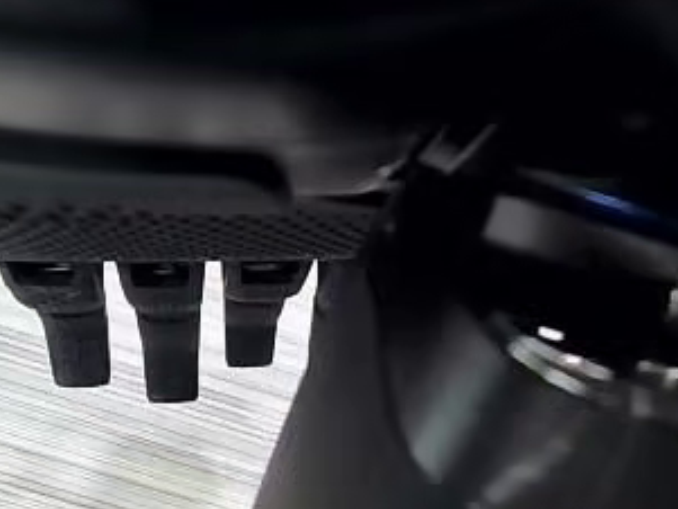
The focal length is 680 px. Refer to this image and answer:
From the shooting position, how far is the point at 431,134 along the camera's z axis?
0.07 metres

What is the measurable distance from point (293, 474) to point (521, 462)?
0.03m

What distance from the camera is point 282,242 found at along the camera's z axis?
85 mm

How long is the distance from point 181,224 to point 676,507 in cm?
5.7

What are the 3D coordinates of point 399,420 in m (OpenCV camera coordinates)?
(0.006, 0.017, 0.069)

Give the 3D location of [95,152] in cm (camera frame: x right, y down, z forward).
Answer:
(-2.2, -0.9, 6.0)

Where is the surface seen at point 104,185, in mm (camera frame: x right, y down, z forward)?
(-22, -7, 64)

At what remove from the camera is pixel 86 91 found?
0.180 ft

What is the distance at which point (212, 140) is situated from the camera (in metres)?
0.06

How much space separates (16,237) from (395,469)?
0.166 ft

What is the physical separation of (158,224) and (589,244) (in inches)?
1.76

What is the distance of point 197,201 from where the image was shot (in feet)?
0.23

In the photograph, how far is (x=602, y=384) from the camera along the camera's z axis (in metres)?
0.06

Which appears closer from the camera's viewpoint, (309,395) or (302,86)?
(302,86)

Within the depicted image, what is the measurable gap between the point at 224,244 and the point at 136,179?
0.075 feet

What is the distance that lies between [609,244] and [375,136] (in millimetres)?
25

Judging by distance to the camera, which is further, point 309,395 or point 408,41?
point 309,395

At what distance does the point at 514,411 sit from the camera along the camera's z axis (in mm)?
64

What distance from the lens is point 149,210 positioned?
7.2 cm

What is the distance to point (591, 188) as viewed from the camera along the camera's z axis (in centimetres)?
6.8
